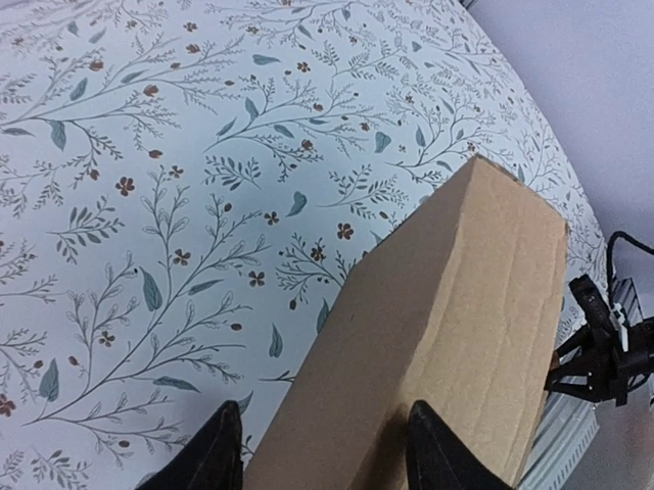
What's the range from the camera to the box located at [444, 319]?
[1] 1.7 inches [2] 4.6 inches [3] 1.1 inches [4] 2.8 inches
2
alignment move for the box located at [444, 319]?
[1] right: 1.7 inches, up: 0.5 inches [2] left: 1.7 inches, up: 0.5 inches
1
